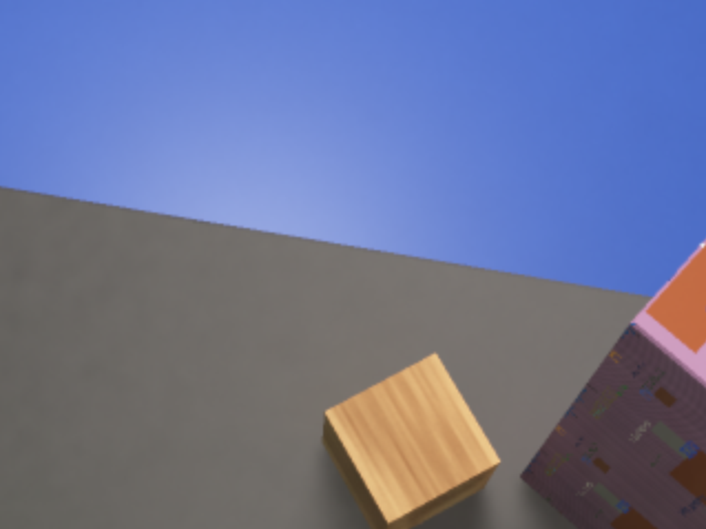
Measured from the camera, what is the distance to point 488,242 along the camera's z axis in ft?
4.940

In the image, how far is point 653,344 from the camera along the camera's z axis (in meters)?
0.343

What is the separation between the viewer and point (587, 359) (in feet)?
1.718

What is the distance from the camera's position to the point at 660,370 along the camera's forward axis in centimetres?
35.2

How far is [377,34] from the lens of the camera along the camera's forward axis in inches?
62.48

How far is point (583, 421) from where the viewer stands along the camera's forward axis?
1.370 feet

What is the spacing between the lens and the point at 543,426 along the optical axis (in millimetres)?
514
